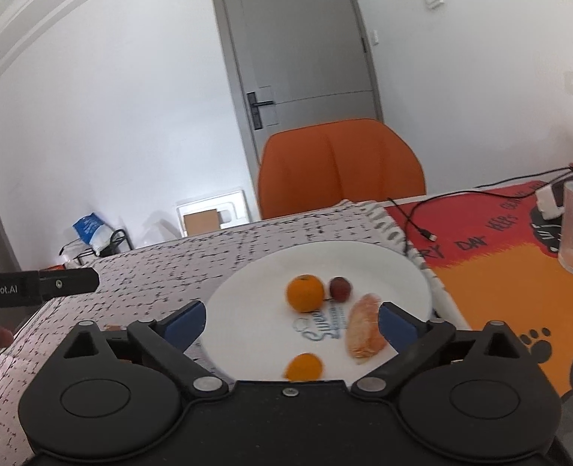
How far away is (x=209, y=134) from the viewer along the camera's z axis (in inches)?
63.15

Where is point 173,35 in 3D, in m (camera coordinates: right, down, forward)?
(-0.716, -1.245, 1.327)

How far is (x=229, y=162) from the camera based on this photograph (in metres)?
1.677

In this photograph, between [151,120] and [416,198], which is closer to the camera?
[416,198]

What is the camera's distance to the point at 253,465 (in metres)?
0.034

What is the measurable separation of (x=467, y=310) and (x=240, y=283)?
0.777ft

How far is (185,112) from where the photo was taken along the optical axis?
153.9 centimetres

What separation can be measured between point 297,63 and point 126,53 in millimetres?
1140

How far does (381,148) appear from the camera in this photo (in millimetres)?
753

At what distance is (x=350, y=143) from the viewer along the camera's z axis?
773 mm

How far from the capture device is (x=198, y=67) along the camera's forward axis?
1.432 metres

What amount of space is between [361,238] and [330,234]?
0.050m

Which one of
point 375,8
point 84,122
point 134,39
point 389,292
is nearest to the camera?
point 389,292

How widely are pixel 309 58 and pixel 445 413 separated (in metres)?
1.770

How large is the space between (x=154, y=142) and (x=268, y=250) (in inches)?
61.75

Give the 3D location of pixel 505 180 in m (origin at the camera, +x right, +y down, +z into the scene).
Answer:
(0.626, -0.154, 0.605)

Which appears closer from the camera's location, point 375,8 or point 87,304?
point 87,304

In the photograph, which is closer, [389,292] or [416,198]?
[389,292]

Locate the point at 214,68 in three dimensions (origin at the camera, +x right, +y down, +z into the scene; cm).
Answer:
(-43.6, -99.7, 144.2)

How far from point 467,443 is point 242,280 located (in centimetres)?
27.9

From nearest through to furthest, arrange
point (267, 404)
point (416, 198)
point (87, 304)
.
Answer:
point (267, 404), point (87, 304), point (416, 198)

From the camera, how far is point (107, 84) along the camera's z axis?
4.600 ft

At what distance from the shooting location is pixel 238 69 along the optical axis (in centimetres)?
144.6
